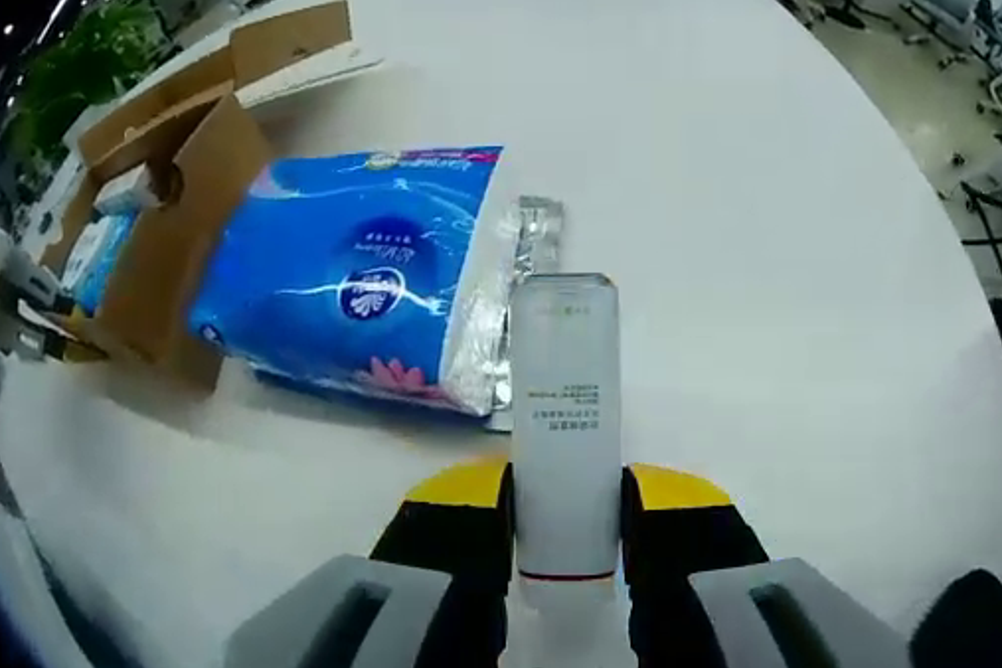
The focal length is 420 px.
[INFO] front-most of the counter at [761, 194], the white tube: the white tube
[INFO] the white tube_width: 0.027 meters
[INFO] Distance (the counter, the white tube at [568, 412]): 0.180 meters
